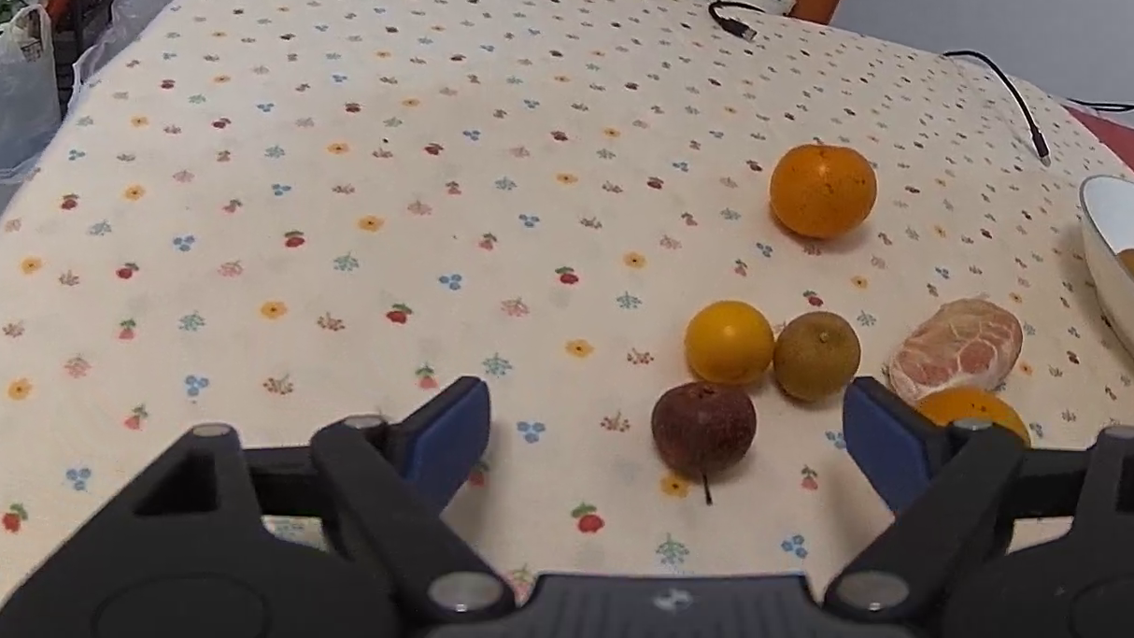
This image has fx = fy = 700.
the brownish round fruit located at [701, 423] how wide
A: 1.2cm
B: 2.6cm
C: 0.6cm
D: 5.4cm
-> B
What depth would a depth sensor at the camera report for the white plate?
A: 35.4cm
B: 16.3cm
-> A
